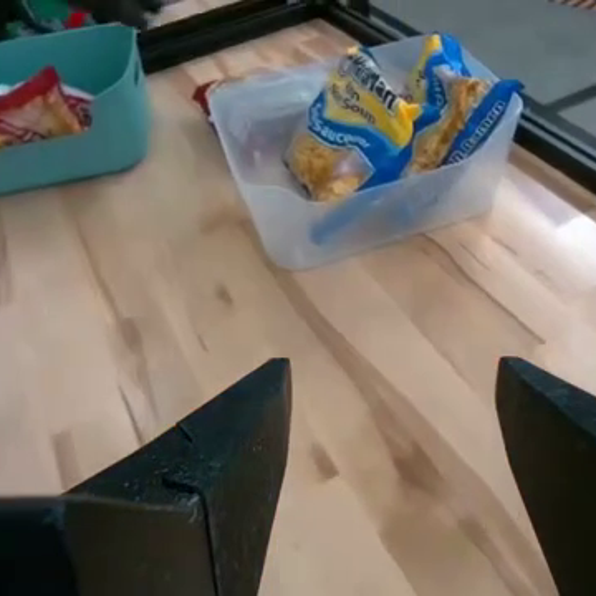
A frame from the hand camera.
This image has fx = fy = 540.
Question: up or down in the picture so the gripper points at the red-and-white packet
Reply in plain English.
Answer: In the gripper's camera frame, the direction toward the red-and-white packet is up.

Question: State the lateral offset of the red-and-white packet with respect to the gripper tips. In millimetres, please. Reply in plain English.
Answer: I need to move sideways to line up with the red-and-white packet, and the move is 271 millimeters to the left.

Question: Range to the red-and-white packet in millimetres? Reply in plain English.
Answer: The camera is separated from the red-and-white packet by 398 millimeters.

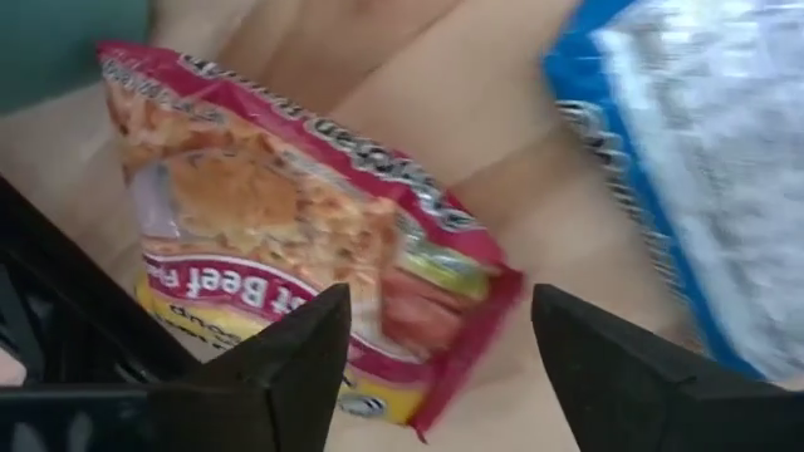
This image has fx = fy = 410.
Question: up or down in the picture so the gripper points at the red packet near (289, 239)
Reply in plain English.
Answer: In the gripper's camera frame, the direction toward the red packet near (289, 239) is up.

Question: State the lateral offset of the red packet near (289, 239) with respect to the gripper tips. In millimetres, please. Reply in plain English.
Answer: I need to move sideways to line up with the red packet near (289, 239), and the move is 43 millimeters to the left.

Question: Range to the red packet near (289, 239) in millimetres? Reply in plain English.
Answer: The camera is separated from the red packet near (289, 239) by 116 millimeters.

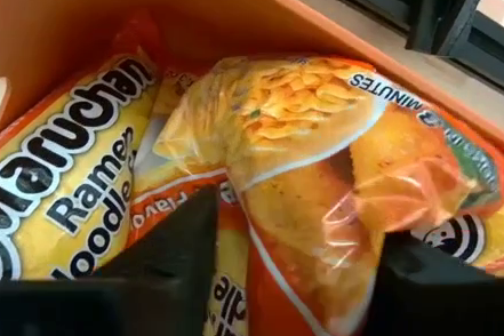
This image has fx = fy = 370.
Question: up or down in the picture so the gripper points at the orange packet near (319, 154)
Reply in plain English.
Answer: In the gripper's camera frame, the direction toward the orange packet near (319, 154) is up.

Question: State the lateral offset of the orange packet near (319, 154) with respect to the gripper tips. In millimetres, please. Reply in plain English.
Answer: I need to move sideways to line up with the orange packet near (319, 154), and the move is 7 millimeters to the right.

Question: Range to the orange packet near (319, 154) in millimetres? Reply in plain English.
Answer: The camera is separated from the orange packet near (319, 154) by 76 millimeters.

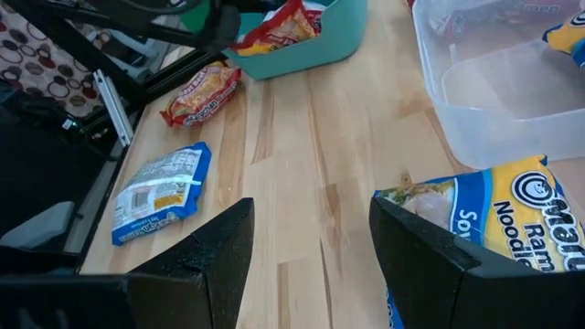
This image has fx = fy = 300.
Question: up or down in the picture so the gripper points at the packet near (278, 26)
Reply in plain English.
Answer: In the gripper's camera frame, the direction toward the packet near (278, 26) is up.

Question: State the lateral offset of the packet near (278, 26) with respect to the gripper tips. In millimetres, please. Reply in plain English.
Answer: I need to move sideways to line up with the packet near (278, 26), and the move is 24 millimeters to the left.

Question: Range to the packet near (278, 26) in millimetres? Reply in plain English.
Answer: The camera is separated from the packet near (278, 26) by 337 millimeters.

